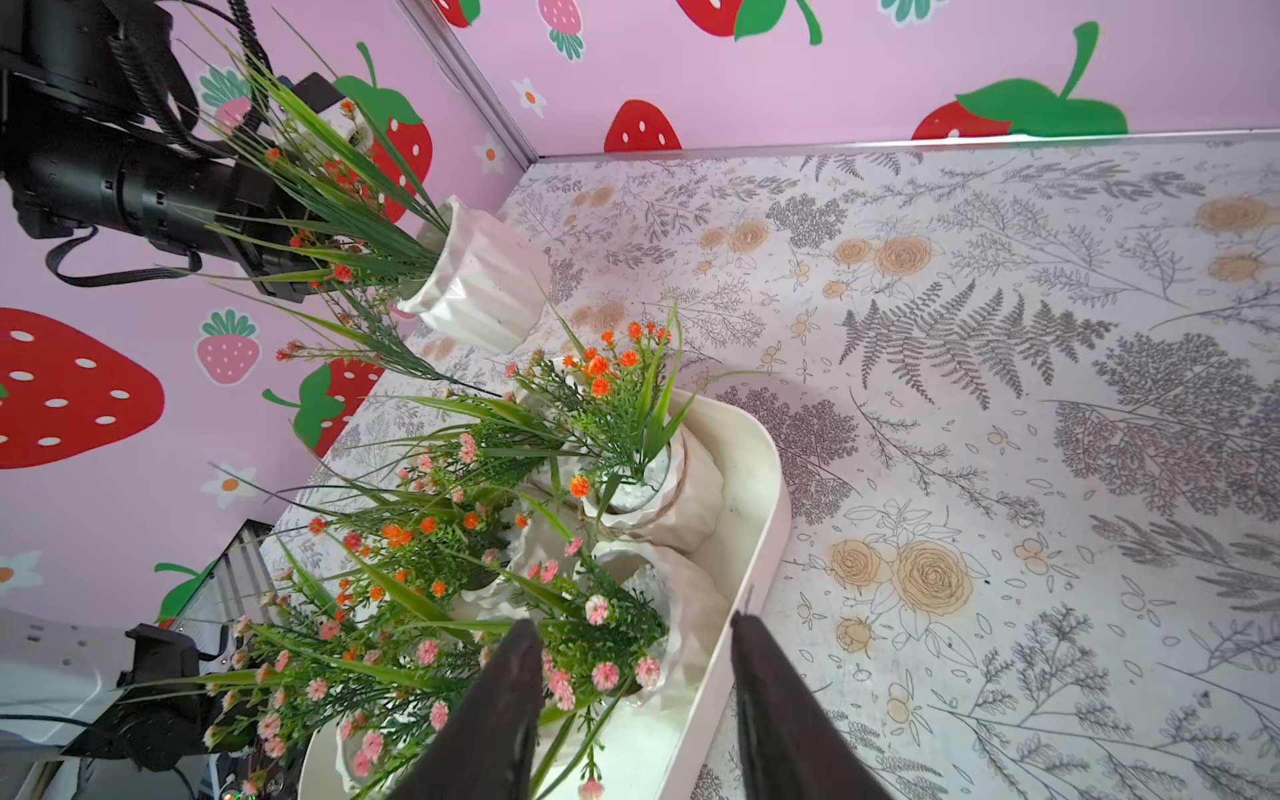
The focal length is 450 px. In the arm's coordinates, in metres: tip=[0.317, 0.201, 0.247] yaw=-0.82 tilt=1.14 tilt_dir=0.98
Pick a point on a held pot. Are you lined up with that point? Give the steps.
Held pot: pixel (479, 277)
Spot straight below the gripper: (806, 707)
Error right in the image ~ -0.127 m
Error up in the image ~ 0.208 m
Image right, in the arm's axes = (cos(yaw), sin(yaw)) = (cos(-0.82), sin(-0.82)) = (0.682, -0.731)
Image up, in the arm's axes = (-sin(yaw), cos(yaw)) = (0.731, 0.682)
Move = error right * image right + error up * image up = -0.127 * (0.682, -0.731) + 0.208 * (0.731, 0.682) = (0.065, 0.235) m
New position = tip + move = (0.317, 0.201) + (0.065, 0.235) = (0.382, 0.436) m
Distance to move = sqrt(0.065**2 + 0.235**2) = 0.244 m
Lined up (within 0.02 m)? 0.244 >= 0.02, so no
